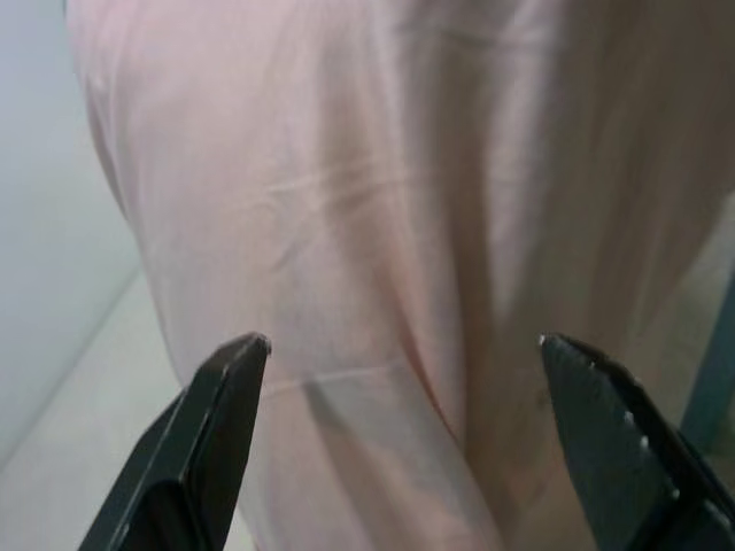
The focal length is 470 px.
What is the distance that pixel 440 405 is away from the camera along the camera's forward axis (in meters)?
0.120

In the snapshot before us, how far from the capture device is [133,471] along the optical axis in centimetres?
6.6

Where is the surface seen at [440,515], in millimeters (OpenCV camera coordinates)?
(18, 66, 125)

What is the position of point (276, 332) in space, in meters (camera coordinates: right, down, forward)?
(-0.027, 0.017, 0.131)

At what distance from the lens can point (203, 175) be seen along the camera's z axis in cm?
14.4

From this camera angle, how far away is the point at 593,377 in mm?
87

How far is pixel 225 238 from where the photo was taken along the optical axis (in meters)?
0.141

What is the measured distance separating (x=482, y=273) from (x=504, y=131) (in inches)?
1.33

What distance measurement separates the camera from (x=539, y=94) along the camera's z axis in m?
0.106

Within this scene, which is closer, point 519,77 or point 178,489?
point 178,489

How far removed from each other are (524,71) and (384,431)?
95 millimetres

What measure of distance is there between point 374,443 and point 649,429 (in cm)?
7.3

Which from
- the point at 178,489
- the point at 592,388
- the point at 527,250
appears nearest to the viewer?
the point at 178,489

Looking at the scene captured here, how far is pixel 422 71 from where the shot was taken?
10.3cm

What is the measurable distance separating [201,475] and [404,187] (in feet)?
0.234

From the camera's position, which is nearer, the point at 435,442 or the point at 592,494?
the point at 592,494

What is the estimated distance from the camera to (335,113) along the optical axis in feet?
0.365

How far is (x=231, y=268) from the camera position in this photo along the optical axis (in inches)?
5.58

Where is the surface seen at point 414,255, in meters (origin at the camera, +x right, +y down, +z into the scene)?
(0.010, -0.004, 0.109)

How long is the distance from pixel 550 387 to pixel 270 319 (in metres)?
0.075

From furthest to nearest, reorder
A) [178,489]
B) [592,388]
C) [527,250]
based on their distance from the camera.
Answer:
[527,250], [592,388], [178,489]

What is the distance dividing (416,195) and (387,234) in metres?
0.011

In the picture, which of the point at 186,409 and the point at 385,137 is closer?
the point at 186,409
